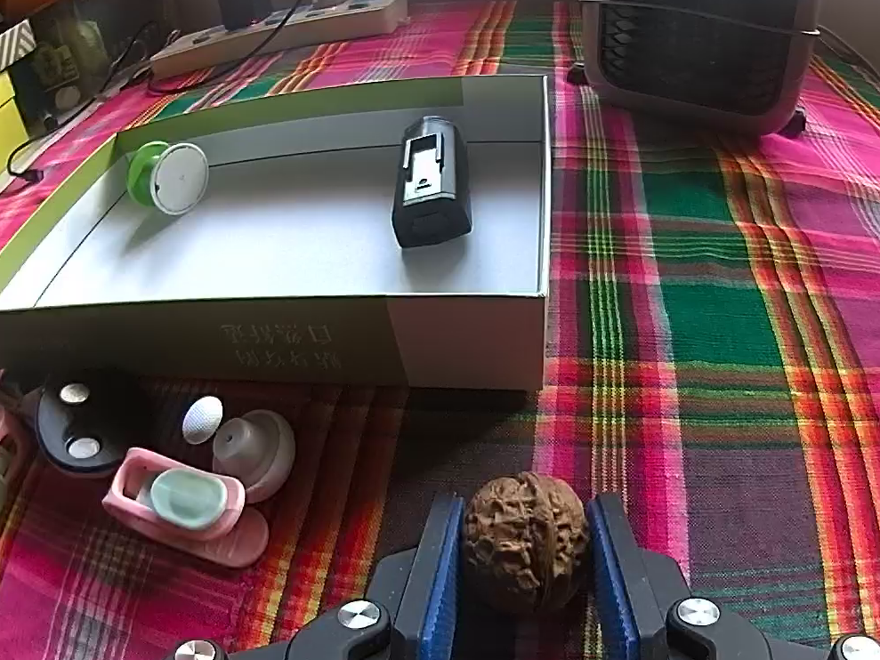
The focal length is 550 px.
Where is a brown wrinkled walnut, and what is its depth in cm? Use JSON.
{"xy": [526, 528], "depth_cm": 10.6}
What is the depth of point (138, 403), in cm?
14.5
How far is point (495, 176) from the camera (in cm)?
22.1
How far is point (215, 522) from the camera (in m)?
0.106
